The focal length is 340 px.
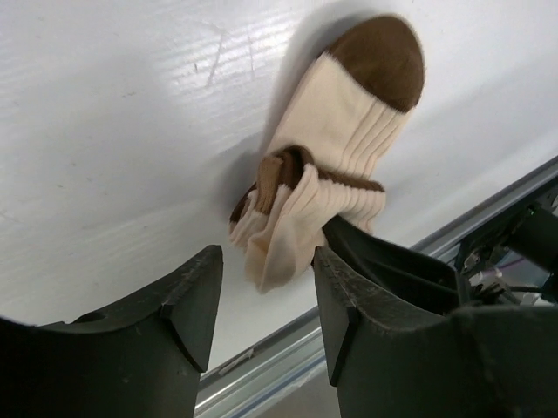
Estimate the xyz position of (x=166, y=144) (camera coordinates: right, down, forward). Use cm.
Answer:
(-4.9, -2.9, 14.4)

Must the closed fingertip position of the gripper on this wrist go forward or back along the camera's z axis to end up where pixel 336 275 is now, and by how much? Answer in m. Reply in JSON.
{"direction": "back", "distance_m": 0.046}

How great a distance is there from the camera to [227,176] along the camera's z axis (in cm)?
16.9

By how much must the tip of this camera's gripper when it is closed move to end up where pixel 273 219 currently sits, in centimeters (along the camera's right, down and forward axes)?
(0.2, -1.3, 1.1)

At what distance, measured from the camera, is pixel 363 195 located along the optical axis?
0.612ft

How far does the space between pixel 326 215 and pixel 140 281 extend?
0.103 metres

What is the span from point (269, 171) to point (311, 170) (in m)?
0.020

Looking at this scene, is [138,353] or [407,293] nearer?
[138,353]

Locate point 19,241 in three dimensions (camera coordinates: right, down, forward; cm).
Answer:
(-10.4, 1.1, 13.4)

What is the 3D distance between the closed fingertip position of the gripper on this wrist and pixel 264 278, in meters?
0.023

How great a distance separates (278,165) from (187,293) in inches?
3.38

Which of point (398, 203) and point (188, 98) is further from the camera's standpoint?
point (398, 203)

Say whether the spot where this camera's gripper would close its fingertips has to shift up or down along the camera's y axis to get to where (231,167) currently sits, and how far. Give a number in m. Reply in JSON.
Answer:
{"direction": "up", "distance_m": 0.039}

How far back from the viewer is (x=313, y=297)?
0.920ft

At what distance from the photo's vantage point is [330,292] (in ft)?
0.365

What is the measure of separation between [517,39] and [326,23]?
0.542ft

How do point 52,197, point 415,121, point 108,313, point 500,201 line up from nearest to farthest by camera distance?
point 108,313, point 52,197, point 415,121, point 500,201

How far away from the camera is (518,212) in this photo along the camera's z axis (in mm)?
407

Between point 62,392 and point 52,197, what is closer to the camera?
point 62,392

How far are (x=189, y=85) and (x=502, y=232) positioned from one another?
42.2cm

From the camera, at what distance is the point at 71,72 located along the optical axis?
0.370 ft

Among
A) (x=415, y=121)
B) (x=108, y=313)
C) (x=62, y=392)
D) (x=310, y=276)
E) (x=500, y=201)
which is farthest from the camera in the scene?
(x=500, y=201)

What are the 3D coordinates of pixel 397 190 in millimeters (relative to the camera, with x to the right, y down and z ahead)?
(87, -18, 256)

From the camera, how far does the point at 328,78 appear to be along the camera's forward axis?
0.526 ft

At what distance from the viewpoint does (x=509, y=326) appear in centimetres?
3.3

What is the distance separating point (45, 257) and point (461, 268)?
41.9 cm

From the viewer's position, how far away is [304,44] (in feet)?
0.496
